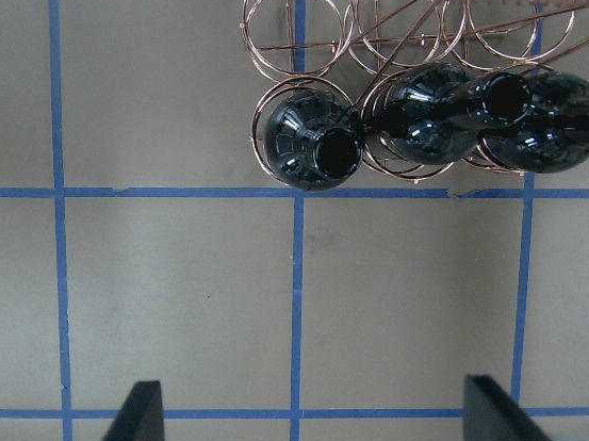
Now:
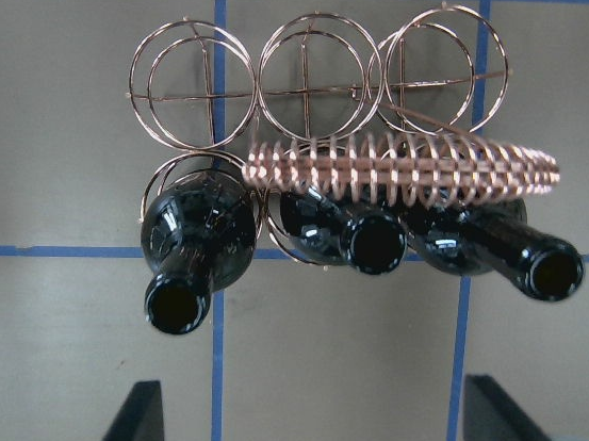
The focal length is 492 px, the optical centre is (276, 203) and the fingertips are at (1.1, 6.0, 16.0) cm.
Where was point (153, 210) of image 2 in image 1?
[273, 122]
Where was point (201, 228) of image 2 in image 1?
[326, 122]
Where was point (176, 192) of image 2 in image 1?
[289, 102]
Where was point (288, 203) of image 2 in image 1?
[394, 109]
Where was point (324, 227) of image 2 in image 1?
[434, 119]
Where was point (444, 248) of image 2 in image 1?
[533, 145]
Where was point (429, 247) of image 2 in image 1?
[519, 147]
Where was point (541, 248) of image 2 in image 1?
out of view
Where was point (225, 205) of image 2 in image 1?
[340, 107]
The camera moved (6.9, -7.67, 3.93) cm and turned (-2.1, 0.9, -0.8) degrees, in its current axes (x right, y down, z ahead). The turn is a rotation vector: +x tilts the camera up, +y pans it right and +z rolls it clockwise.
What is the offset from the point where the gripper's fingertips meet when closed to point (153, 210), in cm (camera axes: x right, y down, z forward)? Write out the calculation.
Match in image 1: (273, 122)
Lens distortion: small
With the camera's turn undone = (273, 122) rotated by (2.1, -0.9, 0.8) degrees = (266, 103)
Shift in x = 266 - 153 = 113 px
Pixels from centre = 266 - 276 = -10 px
Depth = (focal length · move right - pixels from centre · move ahead) / shift = (492 · 6.9 - (-10) · 3.93) / 113 = (3394.8 - (-39.3)) / 113 = 3434.1 / 113 = 30.4 cm
Right of the camera = (x - centre x) · depth / focal length = (153 - 276) · 30.4 / 492 = -7.6 cm
Down from the camera = (y - centre y) · depth / focal length = (210 - 203) · 30.4 / 492 = 0.4 cm
Offset = (right, down, depth) - fingertips = (-7.6, 0.4, 30.4) - (1.1, 6.0, 16.0) = (-8.7, -5.6, 14.4) cm
Would the fingertips close on that exact spot? no
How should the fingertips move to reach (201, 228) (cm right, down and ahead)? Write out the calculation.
Match in image 1: (326, 122)
Lens distortion: small
With the camera's turn undone = (326, 122) rotated by (2.1, -0.9, 0.8) degrees = (320, 104)
Shift in y = 104 - 228 = -124 px
Pixels from centre = 104 - 203 = -99 px
Depth = (focal length · move down - pixels from centre · move ahead) / shift = (492 · (-7.67) - (-99) · 3.93) / (-124) = (-3773.64 - (-389.07)) / (-124) = -3384.57 / (-124) = 27.3 cm
Right of the camera = (x - centre x) · depth / focal length = (201 - 276) · 27.3 / 492 = -4.2 cm
Down from the camera = (y - centre y) · depth / focal length = (228 - 203) · 27.3 / 492 = 1.4 cm
Offset = (right, down, depth) - fingertips = (-4.2, 1.4, 27.3) - (1.1, 6.0, 16.0) = (-5.3, -4.6, 11.3) cm
Would the fingertips close on that exact spot? no
